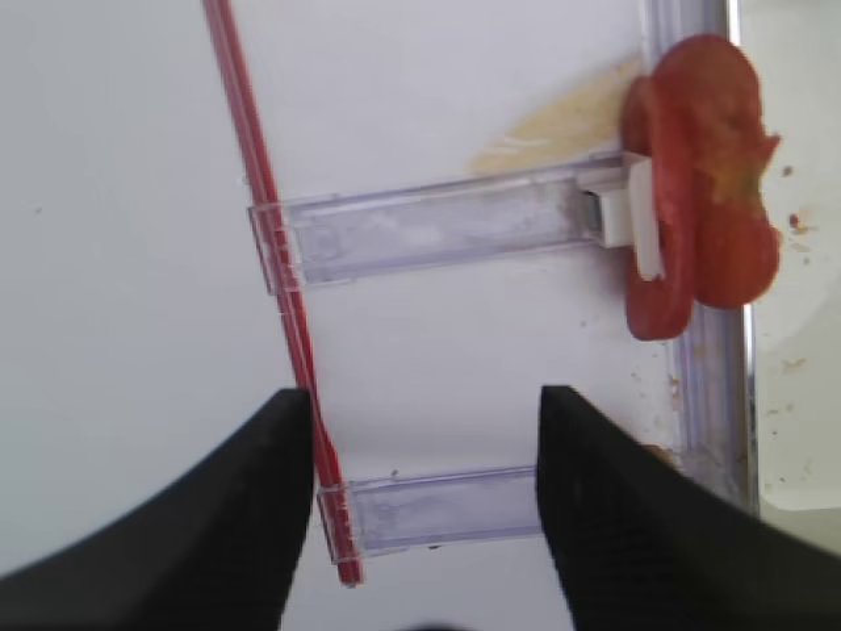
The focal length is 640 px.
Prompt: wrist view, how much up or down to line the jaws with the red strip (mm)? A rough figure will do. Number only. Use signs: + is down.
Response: -9

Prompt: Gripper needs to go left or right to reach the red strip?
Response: left

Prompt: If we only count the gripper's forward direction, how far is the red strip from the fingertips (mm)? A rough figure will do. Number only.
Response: 162

